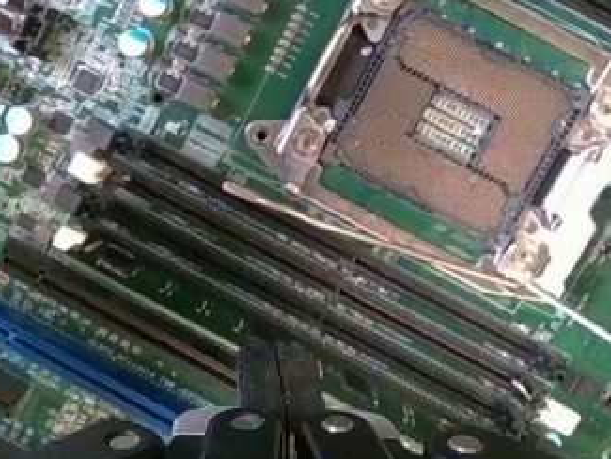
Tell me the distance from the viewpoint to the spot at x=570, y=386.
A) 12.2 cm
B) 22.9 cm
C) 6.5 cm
B)
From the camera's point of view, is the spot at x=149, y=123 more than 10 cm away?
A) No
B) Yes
B)
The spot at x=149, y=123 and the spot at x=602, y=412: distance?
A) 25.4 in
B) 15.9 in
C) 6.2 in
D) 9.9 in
C)
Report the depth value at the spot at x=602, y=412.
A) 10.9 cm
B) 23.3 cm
B)
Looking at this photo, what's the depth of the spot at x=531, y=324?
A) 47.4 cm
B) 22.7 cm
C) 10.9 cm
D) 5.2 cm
B)
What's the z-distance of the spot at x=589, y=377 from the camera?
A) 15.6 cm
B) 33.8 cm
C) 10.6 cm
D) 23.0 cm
D)
